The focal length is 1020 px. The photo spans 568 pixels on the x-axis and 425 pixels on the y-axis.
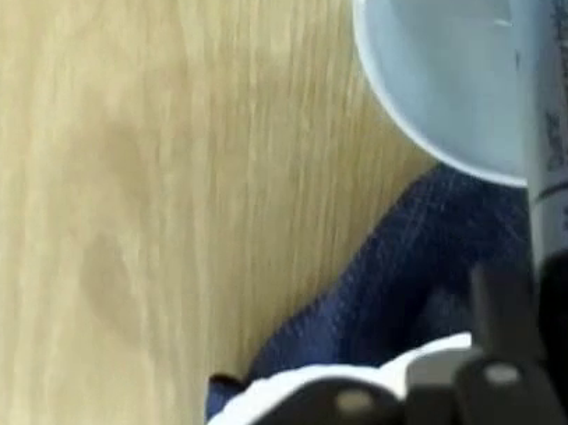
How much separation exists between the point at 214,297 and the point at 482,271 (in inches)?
10.78

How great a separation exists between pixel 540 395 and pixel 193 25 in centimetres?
26.8

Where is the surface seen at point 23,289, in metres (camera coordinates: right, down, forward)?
(-0.106, 0.032, 0.433)

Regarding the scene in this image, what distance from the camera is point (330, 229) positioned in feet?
1.321

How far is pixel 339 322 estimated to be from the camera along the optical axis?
1.191 feet

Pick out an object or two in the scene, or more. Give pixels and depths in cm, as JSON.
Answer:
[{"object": "marker", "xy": [561, 77], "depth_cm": 19.3}]

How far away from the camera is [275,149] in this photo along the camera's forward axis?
38.7 cm

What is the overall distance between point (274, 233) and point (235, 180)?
0.090 feet

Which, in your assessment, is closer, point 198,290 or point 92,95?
point 92,95

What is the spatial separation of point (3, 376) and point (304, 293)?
14.1 cm

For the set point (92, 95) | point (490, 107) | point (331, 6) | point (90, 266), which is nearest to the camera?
point (490, 107)

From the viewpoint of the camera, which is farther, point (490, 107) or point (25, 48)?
point (25, 48)

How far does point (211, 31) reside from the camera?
1.200ft

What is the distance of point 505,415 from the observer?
11.5cm

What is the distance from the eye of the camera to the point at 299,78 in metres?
0.371

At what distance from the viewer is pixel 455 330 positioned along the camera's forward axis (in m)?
0.359

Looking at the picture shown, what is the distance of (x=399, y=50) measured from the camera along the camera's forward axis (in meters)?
0.248

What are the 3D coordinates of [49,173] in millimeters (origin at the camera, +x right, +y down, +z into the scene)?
(-89, -15, 403)
